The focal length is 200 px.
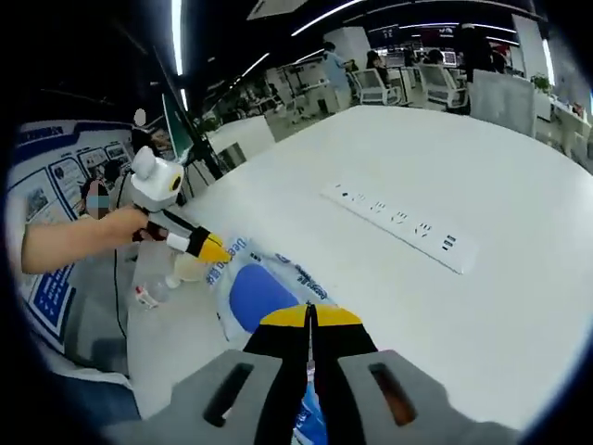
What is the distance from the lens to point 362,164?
1.338 ft

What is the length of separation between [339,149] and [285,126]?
425.7 centimetres

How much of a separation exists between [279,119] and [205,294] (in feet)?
16.107

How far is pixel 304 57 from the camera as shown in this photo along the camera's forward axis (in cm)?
379.9

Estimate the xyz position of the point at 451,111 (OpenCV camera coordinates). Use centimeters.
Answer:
(176.5, -128.5, 162.0)

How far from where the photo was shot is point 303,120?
4.313 metres

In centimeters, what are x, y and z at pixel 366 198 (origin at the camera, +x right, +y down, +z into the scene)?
(10.2, -3.2, 32.0)

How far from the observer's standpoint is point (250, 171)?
2.022 ft

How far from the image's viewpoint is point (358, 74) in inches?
88.46

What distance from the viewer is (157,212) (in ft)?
0.682

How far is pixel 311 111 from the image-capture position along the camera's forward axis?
167.40 inches

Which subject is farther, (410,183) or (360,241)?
(410,183)

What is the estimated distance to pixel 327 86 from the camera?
12.605 feet

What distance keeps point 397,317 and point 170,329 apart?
1.152 ft

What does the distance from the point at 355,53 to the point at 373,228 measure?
401.2 cm

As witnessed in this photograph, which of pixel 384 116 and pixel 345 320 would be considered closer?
pixel 345 320

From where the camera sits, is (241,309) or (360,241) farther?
(360,241)

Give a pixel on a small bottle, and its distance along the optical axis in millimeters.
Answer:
[157, 289], 285 millimeters
